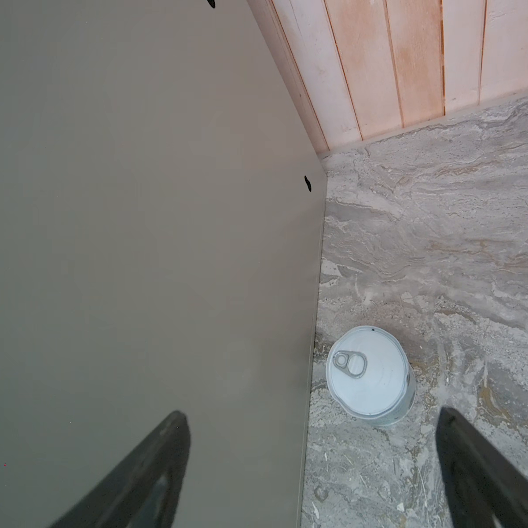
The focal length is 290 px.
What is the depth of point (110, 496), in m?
0.062
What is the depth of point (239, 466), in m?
0.212
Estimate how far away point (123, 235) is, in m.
0.152
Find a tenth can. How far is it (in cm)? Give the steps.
Position in the image: (367, 377)
Endpoints: (341, 406), (402, 348)
Apparent size = √((402 − 341)² + (406 − 348)²) = 84 px
True size ≈ 7.2 cm
Distance = focal length × true size / apparent size = 290 × 7.2 / 84 = 24.9 cm
